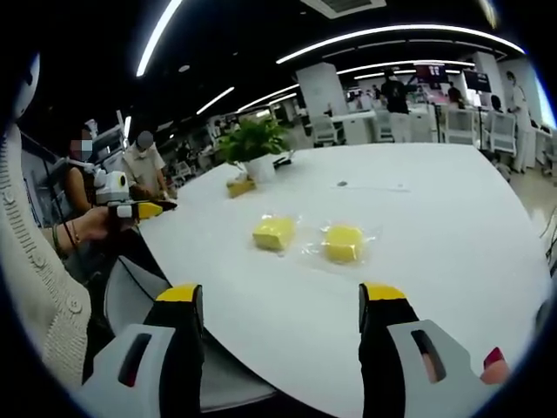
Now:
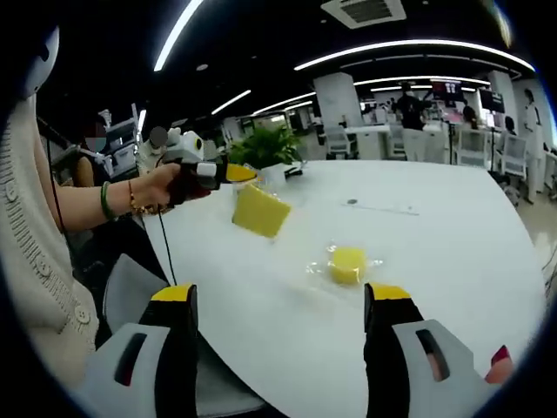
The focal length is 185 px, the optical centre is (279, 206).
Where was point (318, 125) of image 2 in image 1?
[304, 116]
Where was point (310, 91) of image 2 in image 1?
[293, 84]
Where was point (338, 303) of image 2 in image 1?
[337, 280]
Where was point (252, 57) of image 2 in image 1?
[233, 53]
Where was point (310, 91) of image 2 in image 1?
[293, 83]
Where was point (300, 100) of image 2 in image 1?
[284, 93]
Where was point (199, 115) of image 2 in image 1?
[185, 116]
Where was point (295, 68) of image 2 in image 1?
[277, 61]
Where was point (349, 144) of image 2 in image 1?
[336, 133]
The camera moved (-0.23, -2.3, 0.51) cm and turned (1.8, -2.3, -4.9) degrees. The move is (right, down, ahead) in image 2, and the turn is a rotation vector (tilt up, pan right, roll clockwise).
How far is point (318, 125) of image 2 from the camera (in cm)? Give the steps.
In image 1: (304, 116)
Lens distortion: too large to triangulate
Estimated depth ≈ 543.6 cm
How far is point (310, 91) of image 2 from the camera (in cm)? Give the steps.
In image 1: (293, 83)
Lens distortion: too large to triangulate
Estimated depth ≈ 506.4 cm
